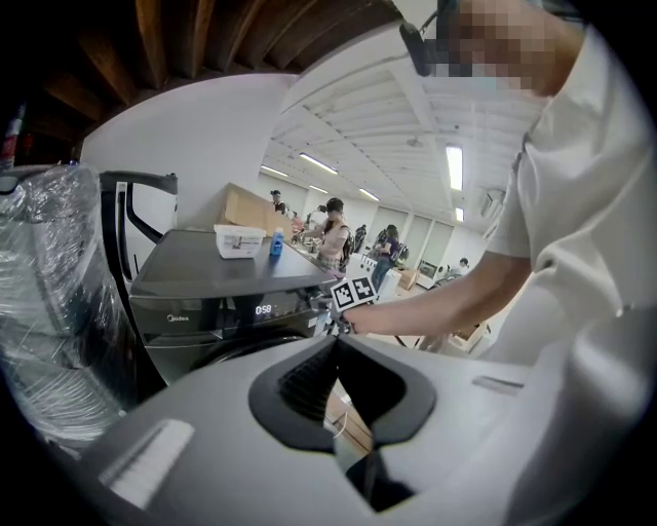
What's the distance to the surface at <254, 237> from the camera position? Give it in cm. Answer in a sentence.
The distance between the camera and the surface at <254, 237> comes out to 48cm.
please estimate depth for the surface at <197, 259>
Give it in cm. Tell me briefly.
The camera depth at the surface at <197, 259> is 37cm.
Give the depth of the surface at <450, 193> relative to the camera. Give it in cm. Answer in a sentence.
The estimated depth of the surface at <450, 193> from the camera is 271cm.
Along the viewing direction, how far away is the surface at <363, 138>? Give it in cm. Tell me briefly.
The camera depth at the surface at <363, 138> is 228cm.
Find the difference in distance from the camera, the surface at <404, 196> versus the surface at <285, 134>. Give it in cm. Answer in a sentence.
Relative to the camera, the surface at <404, 196> is deeper than the surface at <285, 134> by 159cm.
